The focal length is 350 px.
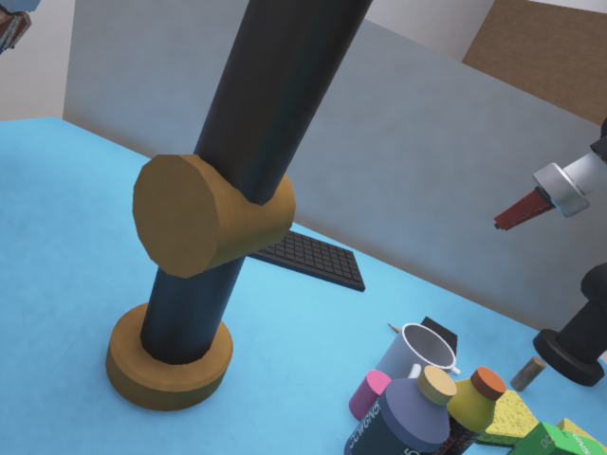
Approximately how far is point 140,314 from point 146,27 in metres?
0.641

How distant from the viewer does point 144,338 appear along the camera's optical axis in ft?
1.049

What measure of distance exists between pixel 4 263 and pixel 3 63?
1.872m

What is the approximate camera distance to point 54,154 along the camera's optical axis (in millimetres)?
635

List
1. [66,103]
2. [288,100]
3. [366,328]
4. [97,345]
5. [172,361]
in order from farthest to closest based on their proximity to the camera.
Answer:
[66,103], [366,328], [97,345], [172,361], [288,100]

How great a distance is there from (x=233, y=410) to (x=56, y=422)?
146mm

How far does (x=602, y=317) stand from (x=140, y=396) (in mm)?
769

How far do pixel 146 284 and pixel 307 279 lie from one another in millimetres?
264

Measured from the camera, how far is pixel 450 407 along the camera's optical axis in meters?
0.354

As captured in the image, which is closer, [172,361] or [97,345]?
[172,361]

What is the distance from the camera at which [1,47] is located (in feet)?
1.497

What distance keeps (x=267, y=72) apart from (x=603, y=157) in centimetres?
52.7

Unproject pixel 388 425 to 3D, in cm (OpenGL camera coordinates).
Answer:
(7.4, -17.2, -30.2)

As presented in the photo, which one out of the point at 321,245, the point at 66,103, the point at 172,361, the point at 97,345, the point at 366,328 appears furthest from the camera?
the point at 66,103

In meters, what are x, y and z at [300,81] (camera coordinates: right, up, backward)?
(-0.002, 0.090, -0.214)

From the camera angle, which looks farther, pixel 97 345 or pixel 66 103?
pixel 66 103

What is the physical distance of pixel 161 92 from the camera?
30.12 inches

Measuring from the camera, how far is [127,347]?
31.7 centimetres

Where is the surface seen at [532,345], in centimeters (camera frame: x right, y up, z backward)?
(47.8, -24.7, -72.8)

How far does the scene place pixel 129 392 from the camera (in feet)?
0.998

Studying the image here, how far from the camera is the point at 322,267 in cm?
62.8

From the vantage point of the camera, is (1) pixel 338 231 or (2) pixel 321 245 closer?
(2) pixel 321 245

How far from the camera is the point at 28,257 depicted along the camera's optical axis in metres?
0.408
